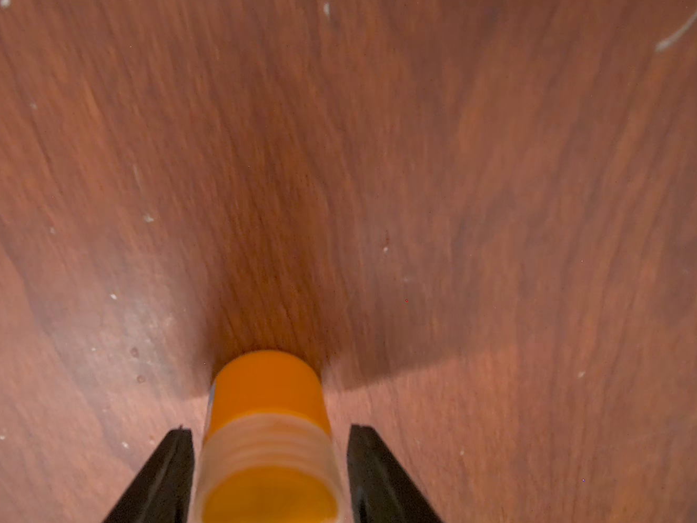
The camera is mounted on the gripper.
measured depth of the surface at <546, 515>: 0.154 meters
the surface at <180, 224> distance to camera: 0.079 meters
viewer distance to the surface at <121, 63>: 0.064 meters
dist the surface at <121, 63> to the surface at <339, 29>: 0.045 meters
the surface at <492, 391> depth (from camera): 0.122 meters
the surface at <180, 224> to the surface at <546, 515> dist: 0.167 meters
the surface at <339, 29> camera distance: 0.072 meters
